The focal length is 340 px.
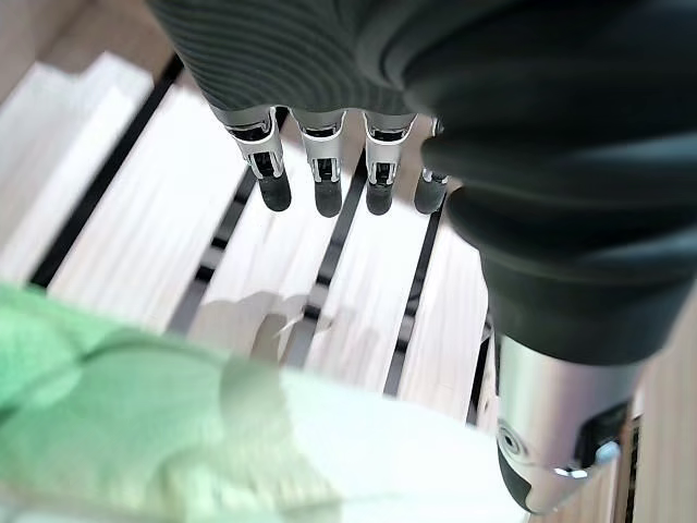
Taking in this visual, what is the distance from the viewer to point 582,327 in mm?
63

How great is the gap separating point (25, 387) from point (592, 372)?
23.5cm

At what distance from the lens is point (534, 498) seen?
92 mm

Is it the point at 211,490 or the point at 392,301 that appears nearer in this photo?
the point at 211,490

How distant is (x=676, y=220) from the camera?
0.169 ft

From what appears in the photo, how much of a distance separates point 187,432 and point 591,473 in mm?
192

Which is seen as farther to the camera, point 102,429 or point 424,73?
point 102,429

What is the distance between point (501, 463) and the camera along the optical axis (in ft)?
0.324

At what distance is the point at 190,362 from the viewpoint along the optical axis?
204 mm

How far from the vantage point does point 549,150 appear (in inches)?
1.92

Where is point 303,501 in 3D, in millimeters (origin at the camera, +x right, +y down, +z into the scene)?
(-34, 141, 222)

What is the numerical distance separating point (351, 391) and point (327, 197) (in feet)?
0.475

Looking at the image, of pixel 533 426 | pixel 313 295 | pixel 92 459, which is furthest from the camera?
pixel 313 295

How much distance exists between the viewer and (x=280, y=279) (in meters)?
0.244

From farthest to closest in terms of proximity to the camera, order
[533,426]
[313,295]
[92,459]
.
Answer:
[313,295] > [92,459] > [533,426]

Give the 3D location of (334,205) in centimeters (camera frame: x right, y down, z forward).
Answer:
(-1.2, -4.1, 18.1)

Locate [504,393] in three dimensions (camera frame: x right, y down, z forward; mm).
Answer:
(37, 28, 86)

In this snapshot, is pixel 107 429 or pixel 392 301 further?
pixel 392 301

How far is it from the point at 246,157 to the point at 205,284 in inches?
4.33

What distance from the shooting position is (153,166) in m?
0.223

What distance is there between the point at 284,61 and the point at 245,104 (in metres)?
0.024

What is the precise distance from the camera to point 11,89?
18.3cm

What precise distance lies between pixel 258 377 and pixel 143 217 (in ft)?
0.410
